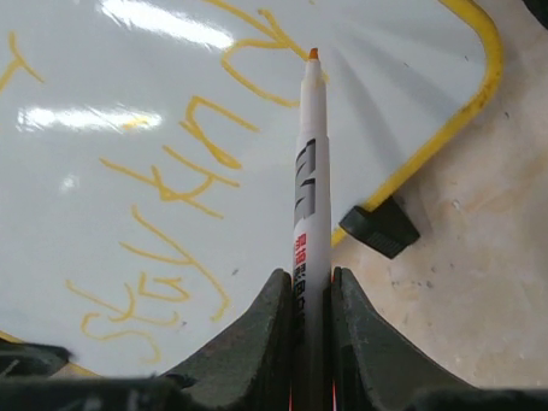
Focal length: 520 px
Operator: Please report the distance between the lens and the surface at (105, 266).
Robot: 300 millimetres
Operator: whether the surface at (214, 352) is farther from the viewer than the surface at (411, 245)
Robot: no
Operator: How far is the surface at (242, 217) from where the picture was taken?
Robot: 253 millimetres
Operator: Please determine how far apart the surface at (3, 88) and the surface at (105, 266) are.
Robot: 109 millimetres
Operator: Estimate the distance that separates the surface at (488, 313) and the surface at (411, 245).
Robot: 50 millimetres
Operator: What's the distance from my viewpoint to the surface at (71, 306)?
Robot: 332 millimetres
